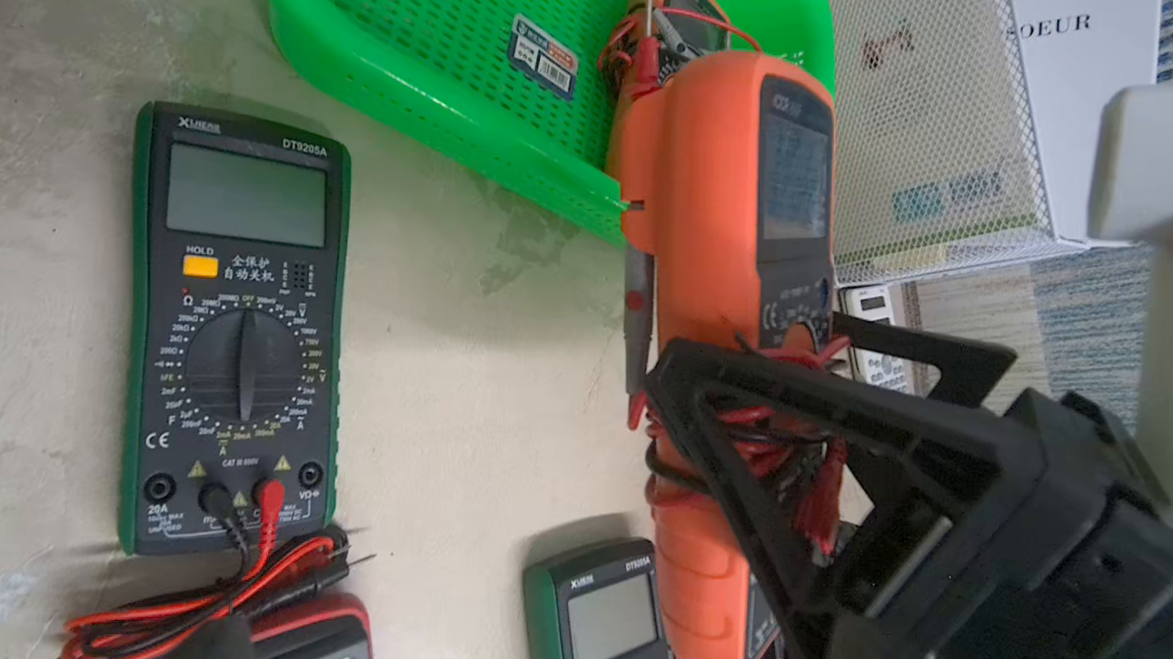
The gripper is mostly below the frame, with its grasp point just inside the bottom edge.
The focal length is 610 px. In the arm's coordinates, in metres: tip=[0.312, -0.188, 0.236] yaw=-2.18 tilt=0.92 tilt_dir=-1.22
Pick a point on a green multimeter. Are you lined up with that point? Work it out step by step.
Green multimeter: at (239, 330)
Spot straight below the gripper: (262, 539)
Gap right in the image: about -0.015 m
Gap up in the image: about 0.076 m
Image right, in the arm's axes = (cos(yaw), sin(yaw)) = (cos(-2.18), sin(-2.18)) = (-0.572, -0.820)
Image up, in the arm's axes = (-sin(yaw), cos(yaw)) = (0.820, -0.572)
Move = gap right * image right + gap up * image up = -0.015 * (-0.572, -0.820) + 0.076 * (0.820, -0.572) = (0.071, -0.031) m
Goal = tip + move = (0.312, -0.188) + (0.071, -0.031) = (0.383, -0.219) m
Length of the move = sqrt(0.071^2 + (-0.031)^2) = 0.077 m
Lined up (within 0.02 m)? 0.077 >= 0.02, so no
